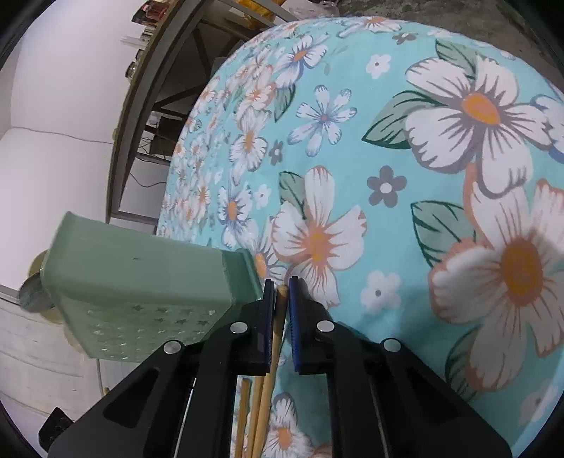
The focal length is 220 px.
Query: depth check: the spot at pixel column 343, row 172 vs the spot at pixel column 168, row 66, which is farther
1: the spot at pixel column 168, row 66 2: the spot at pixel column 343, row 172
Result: 1
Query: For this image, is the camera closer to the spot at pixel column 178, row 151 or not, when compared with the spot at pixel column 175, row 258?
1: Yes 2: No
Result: 2
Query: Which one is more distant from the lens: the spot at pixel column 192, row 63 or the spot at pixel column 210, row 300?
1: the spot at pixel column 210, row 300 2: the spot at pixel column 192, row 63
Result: 2
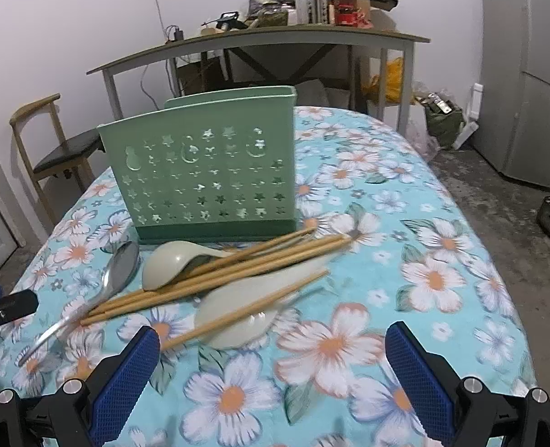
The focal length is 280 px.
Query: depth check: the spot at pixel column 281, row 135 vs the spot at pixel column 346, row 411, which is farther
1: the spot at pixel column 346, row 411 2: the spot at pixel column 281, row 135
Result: 2
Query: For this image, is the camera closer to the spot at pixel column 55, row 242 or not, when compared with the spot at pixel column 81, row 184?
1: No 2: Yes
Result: 2
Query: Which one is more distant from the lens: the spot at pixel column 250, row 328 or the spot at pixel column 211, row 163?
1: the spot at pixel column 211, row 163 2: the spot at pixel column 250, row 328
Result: 1
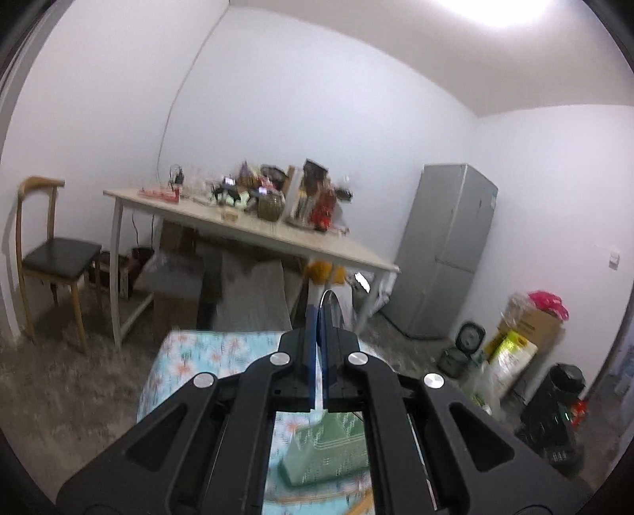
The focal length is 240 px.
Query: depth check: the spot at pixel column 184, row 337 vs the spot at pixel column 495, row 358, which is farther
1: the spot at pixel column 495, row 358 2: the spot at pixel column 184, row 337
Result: 1
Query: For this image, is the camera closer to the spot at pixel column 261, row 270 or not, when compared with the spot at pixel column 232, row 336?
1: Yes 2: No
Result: 2
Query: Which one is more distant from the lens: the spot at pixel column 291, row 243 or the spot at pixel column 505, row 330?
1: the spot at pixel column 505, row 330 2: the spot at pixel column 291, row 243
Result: 1
